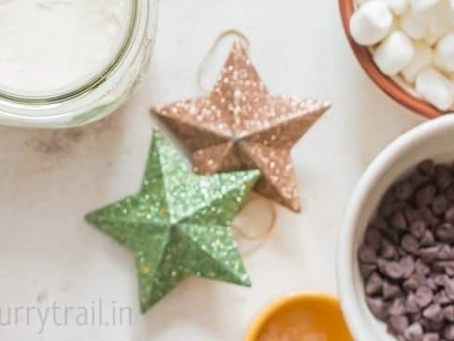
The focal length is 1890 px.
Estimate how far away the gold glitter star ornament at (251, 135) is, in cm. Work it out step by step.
Opposite edges: (160, 105), (299, 212)
True size ≈ 6.4 cm
Size in the image = √((299 - 160)² + (212 - 105)²) = 175 px
Distance from the camera = focal length · true size / size in the image = 1890 · 6.4 / 175 = 69.1 cm
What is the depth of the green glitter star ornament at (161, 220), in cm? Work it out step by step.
Opposite edges: (154, 129), (154, 304)
True size ≈ 6.3 cm
Size in the image = 304 - 129 = 175 px
Distance from the camera = focal length · true size / size in the image = 1890 · 6.3 / 175 = 68.0 cm
